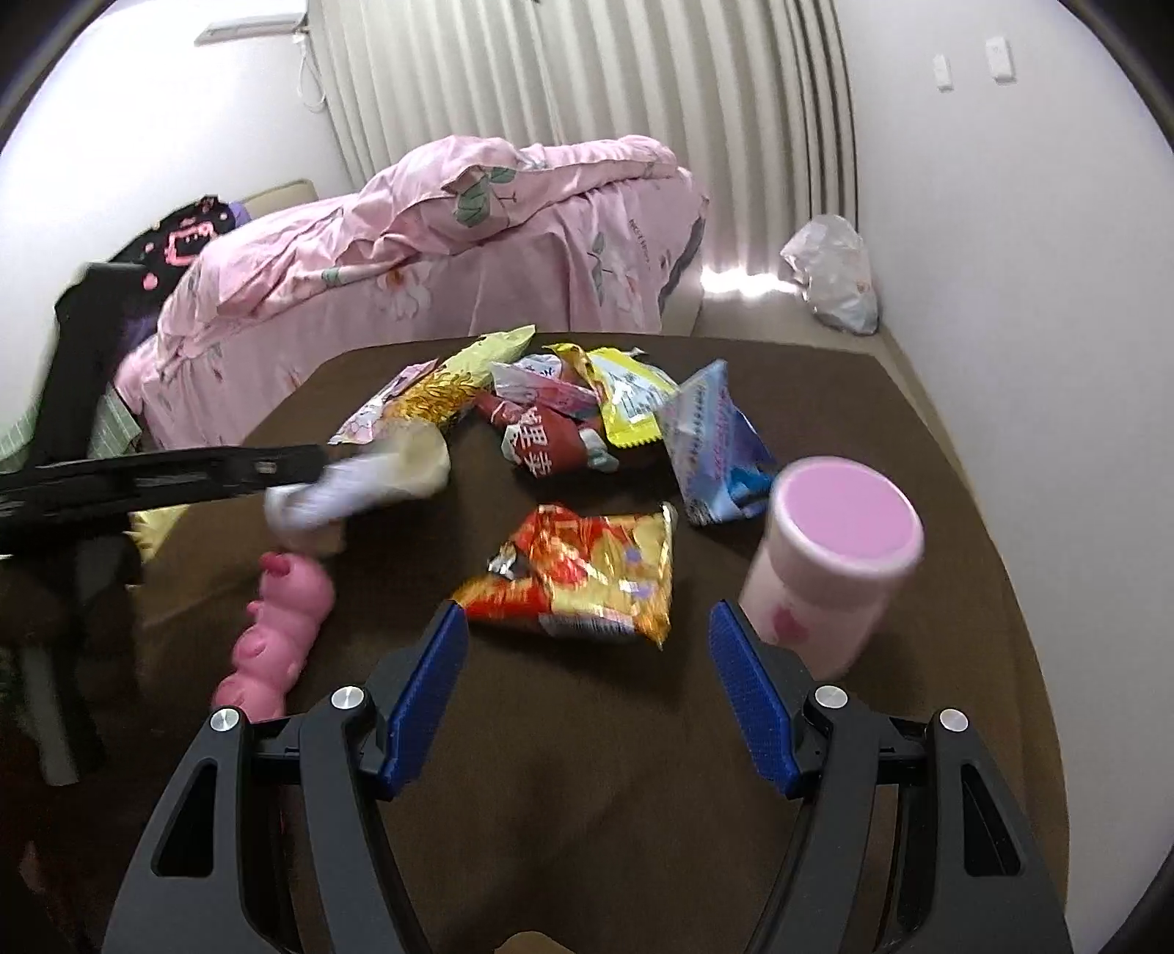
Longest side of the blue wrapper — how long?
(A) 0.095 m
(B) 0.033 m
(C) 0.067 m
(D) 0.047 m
C
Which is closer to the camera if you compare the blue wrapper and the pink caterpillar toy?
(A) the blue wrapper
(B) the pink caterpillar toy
B
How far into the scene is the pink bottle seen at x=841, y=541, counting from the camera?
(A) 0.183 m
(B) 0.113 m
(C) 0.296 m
B
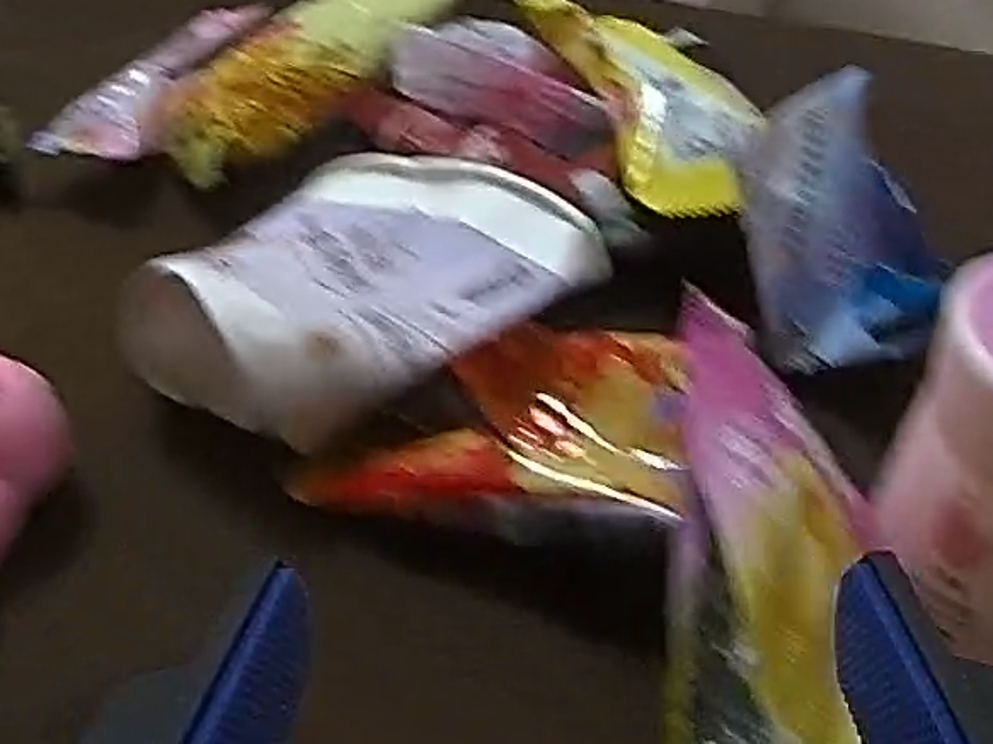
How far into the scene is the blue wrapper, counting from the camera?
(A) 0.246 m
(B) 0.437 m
A
